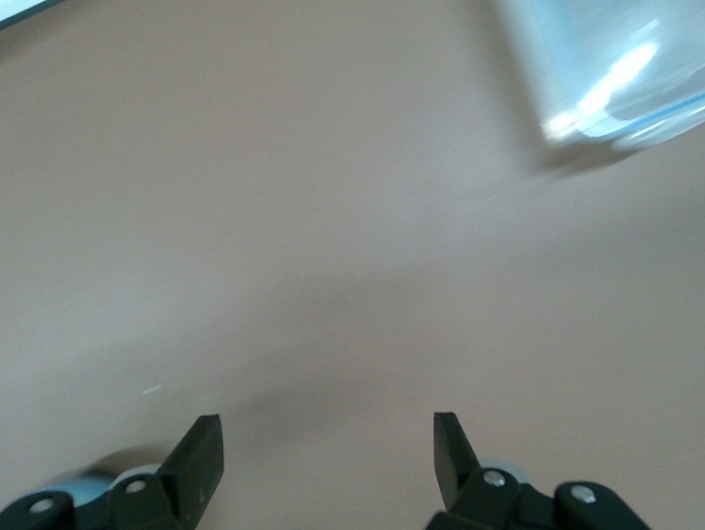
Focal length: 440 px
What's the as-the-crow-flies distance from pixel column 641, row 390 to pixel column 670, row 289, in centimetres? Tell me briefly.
Taking depth into account, pixel column 641, row 390 and pixel column 670, row 289 are 9.2 cm apart.
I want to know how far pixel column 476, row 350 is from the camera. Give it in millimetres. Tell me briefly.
Pixel column 476, row 350 lies at roughly 389 mm from the camera.
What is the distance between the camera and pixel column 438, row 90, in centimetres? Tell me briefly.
Relative to the camera, pixel column 438, row 90 sits at a depth of 37.8 cm.
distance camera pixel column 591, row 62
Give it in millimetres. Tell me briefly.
Seen from the camera, pixel column 591, row 62 lies at a depth of 323 mm.
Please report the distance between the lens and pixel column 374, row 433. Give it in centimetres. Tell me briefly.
Pixel column 374, row 433 appears at a camera distance of 40.2 cm.
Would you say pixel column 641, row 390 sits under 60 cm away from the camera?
Yes
